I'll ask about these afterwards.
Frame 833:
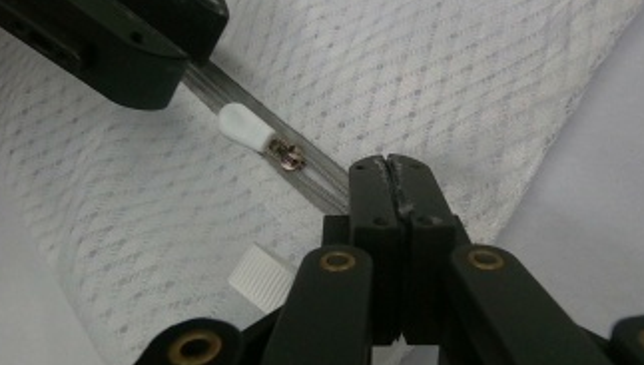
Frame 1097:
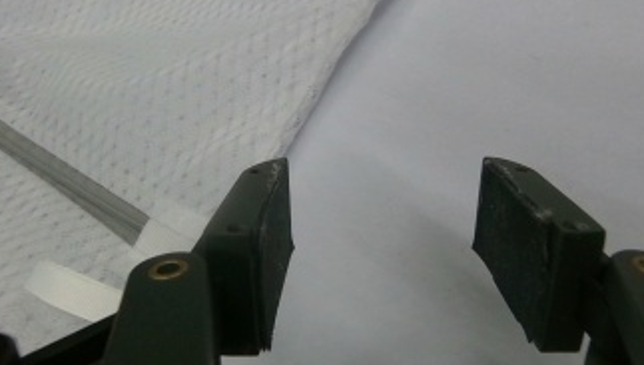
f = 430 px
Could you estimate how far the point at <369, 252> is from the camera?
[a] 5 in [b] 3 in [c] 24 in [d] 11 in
[a] 5 in

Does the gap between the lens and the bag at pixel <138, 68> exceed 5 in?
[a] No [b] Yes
[b] Yes

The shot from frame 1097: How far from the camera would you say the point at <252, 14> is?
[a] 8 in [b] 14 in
[a] 8 in

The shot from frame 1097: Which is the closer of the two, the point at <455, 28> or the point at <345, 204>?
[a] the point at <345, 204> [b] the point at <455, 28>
[a] the point at <345, 204>

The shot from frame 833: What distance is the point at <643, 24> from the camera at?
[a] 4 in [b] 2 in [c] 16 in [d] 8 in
[a] 4 in

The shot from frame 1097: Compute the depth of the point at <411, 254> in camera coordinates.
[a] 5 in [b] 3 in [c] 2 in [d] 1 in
[a] 5 in

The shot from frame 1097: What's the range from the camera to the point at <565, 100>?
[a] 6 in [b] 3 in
[a] 6 in

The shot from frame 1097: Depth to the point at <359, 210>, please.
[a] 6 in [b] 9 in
[a] 6 in

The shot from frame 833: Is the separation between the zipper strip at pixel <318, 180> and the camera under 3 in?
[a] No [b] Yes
[a] No

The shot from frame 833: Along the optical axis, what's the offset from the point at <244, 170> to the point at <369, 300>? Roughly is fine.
-3 in

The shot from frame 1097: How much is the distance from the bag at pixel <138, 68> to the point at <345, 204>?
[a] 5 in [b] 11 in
[a] 5 in

